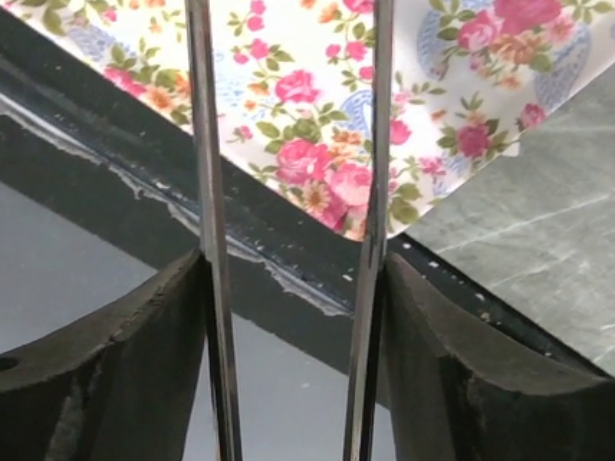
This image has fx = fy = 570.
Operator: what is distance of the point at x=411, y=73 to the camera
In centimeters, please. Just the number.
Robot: 24.6
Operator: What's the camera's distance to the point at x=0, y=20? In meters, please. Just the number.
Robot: 0.253
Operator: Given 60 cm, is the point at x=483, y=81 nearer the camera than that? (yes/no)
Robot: Yes
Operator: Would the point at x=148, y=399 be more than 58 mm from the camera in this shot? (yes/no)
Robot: Yes
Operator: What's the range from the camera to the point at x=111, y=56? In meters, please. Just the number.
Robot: 0.249
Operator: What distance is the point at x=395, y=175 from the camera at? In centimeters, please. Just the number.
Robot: 28.4
